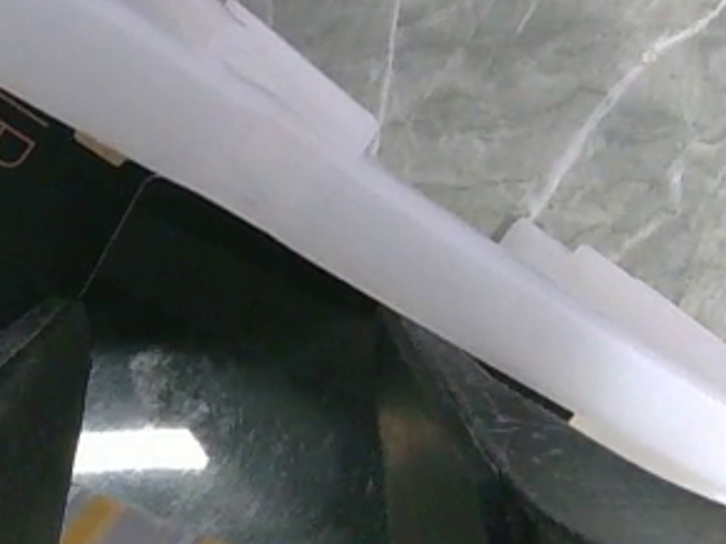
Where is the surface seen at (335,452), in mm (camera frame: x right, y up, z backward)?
(-5, -30, -169)

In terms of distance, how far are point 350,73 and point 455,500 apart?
0.099 metres

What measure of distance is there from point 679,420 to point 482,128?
6.1cm

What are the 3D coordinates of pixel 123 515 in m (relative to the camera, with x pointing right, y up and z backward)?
(-0.041, -0.041, -0.165)

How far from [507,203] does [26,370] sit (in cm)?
10.8

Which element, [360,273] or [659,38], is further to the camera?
[659,38]

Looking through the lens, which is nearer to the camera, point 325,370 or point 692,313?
point 325,370

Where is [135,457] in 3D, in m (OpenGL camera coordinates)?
(-0.037, -0.030, -0.159)

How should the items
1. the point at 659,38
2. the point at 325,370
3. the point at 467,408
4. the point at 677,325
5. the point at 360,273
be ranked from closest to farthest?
the point at 467,408 < the point at 360,273 < the point at 325,370 < the point at 659,38 < the point at 677,325

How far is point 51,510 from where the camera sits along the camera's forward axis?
0.402 ft

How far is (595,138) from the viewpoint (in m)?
0.192

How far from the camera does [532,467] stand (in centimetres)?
9.0

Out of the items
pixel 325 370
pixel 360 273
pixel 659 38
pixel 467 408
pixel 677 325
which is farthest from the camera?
pixel 677 325

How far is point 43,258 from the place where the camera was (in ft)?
0.450

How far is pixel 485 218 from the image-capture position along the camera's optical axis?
19.2cm

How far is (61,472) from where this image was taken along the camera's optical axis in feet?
0.416

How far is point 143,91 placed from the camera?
0.367ft

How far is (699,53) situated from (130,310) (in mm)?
120

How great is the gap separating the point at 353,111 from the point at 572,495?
9.1 cm

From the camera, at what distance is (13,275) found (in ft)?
0.450

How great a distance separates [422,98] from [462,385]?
0.078m

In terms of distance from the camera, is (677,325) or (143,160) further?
(677,325)

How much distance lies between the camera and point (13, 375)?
0.107 metres
